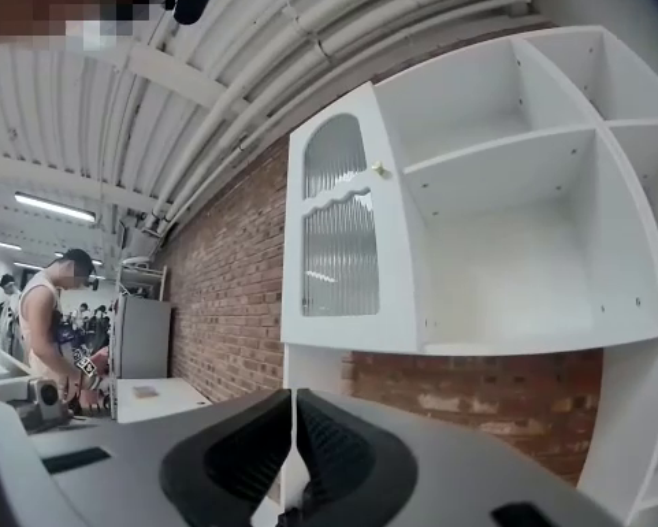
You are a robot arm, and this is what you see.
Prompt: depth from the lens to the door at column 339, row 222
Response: 43.7 cm.

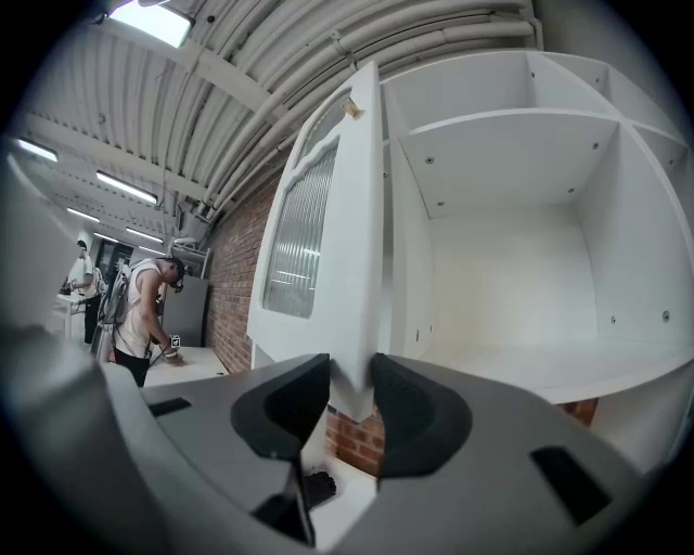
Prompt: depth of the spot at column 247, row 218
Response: 145.8 cm.

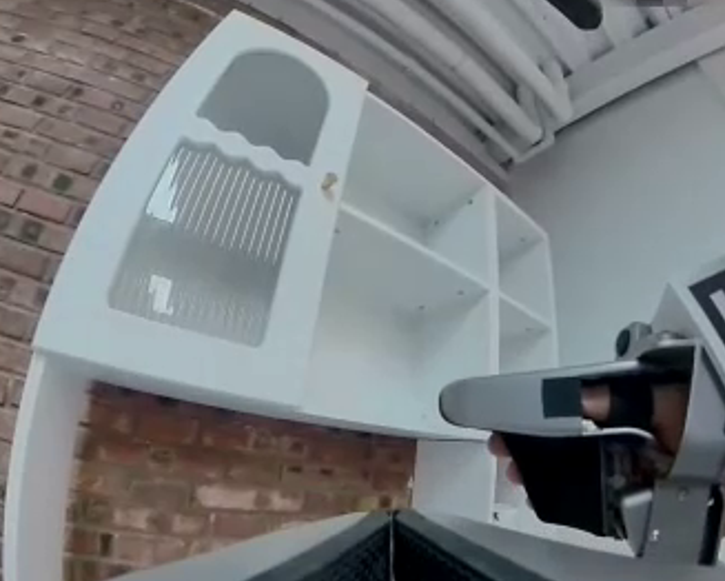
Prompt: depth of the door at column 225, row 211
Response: 42.0 cm.

